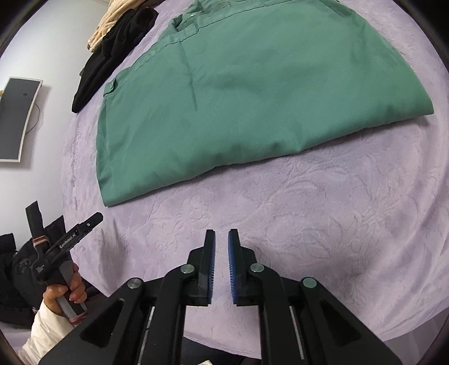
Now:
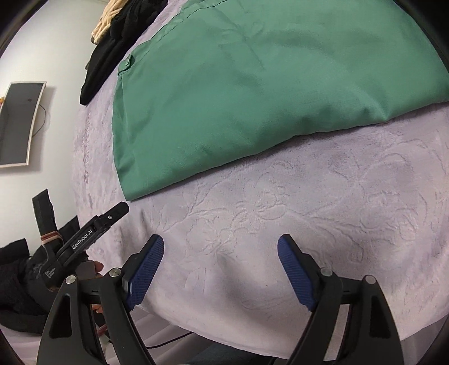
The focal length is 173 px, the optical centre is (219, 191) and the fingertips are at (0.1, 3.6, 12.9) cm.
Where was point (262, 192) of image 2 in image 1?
[193, 208]
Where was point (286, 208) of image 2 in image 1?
[209, 221]
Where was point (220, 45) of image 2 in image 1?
[173, 87]
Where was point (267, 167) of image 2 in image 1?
[198, 189]
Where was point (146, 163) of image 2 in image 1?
[119, 178]
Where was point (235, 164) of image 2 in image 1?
[178, 185]
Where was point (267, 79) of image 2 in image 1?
[199, 122]
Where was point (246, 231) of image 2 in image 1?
[183, 236]
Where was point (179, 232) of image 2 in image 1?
[141, 234]
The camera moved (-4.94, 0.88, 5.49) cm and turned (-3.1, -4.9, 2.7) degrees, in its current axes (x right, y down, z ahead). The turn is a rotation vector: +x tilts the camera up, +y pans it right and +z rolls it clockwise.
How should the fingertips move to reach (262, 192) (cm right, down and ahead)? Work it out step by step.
In image 1: (193, 208)
Lens distortion: small
Without the rotation = (193, 208) rotated by (3.1, 4.9, -2.7) degrees = (209, 199)
Parallax in x = 209 − 262 = -53 px
Pixels from centre = 209 − 219 = -10 px
Depth = (focal length × move right − pixels from centre × move ahead) ÷ parallax = (173 × (-4.94) − (-10) × 5.49) ÷ (-53) = (-854.62 − (-54.9)) ÷ (-53) = -799.72 ÷ (-53) = 15.1 cm
Right of the camera = (x − centre x) × depth ÷ focal length = (262 − 219) × 15.1 ÷ 173 = 3.8 cm
Down from the camera = (y − centre y) × depth ÷ focal length = (192 − 191) × 15.1 ÷ 173 = 0.1 cm
From the fingertips = (right, down, depth) − fingertips = (3.8, 0.1, 15.1) − (0.1, 3.6, 12.9) = (3.7, -3.5, 2.2) cm
Is that point where the fingertips would close? no
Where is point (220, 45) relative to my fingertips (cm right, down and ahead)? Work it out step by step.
In image 1: (173, 87)
Lens distortion: too large to triangulate
Estimated depth ≈ 12.6 cm
Right of the camera ≈ 0.1 cm
Down from the camera ≈ -14.6 cm
From the fingertips = (right, down, depth) − fingertips = (0.1, -14.6, 12.6) − (0.1, 3.6, 12.9) = (0.0, -18.2, -0.3) cm
Is that point where the fingertips would close? no
